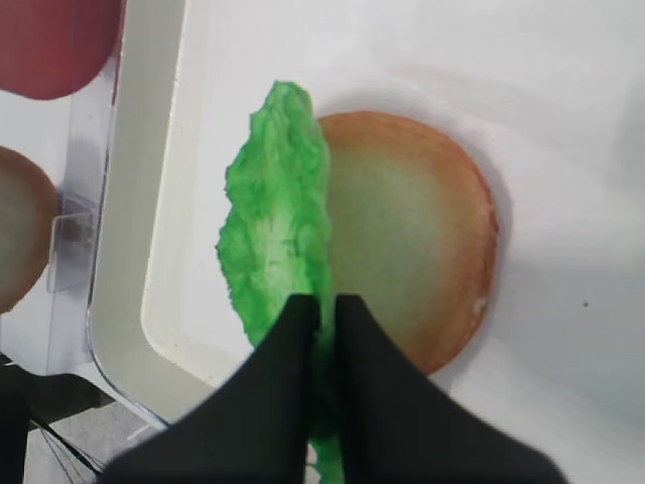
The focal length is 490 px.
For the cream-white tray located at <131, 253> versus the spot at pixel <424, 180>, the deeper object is the cream-white tray located at <131, 253>.
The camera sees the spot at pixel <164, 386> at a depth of 24.0 cm.
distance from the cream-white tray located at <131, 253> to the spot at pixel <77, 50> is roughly 9.5 cm
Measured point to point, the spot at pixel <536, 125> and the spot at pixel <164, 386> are 20.0 cm apart.
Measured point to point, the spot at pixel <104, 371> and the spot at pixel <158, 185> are 9.4 cm apart.
